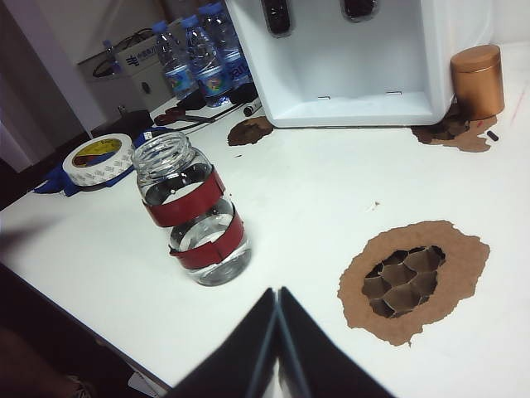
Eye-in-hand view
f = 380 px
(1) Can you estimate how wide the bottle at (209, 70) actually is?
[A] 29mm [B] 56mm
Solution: B
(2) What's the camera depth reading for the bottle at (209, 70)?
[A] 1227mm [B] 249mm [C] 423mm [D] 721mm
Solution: D
